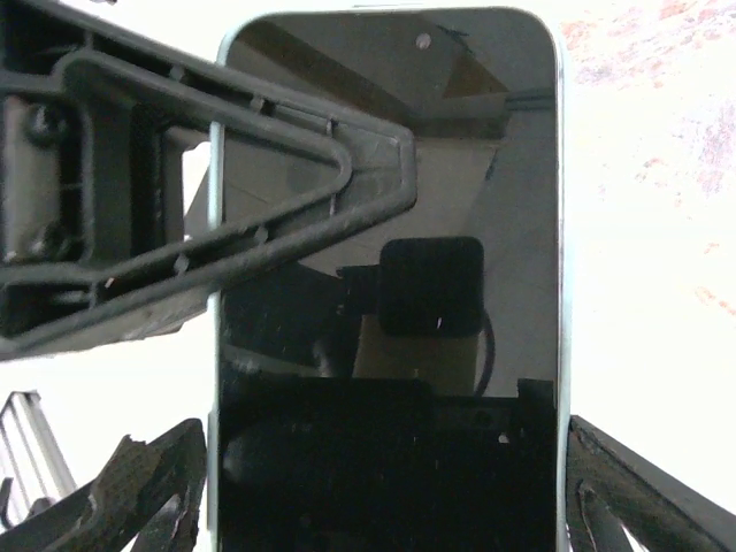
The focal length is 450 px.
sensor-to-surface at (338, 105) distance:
0.085 meters
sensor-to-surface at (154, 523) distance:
0.081 meters
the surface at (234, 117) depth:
0.083 meters
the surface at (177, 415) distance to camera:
0.402 meters
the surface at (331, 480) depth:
0.091 meters
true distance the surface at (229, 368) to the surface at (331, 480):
0.031 meters
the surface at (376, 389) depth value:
0.091 meters
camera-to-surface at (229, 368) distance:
0.093 meters
